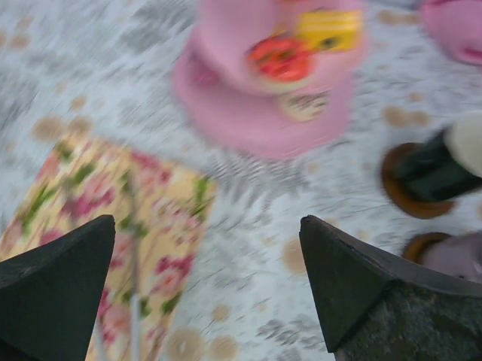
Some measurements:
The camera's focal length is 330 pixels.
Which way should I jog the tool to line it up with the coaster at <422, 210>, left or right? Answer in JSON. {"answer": "right"}
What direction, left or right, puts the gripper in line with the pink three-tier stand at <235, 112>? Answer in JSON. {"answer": "right"}
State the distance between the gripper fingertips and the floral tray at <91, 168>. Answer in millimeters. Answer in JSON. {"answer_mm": 305}
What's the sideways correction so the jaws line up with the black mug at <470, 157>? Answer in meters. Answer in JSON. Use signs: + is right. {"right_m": 0.265}
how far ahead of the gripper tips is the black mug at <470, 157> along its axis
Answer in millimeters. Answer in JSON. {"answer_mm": 148}
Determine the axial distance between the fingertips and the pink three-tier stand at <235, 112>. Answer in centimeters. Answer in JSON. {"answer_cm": 28.9}
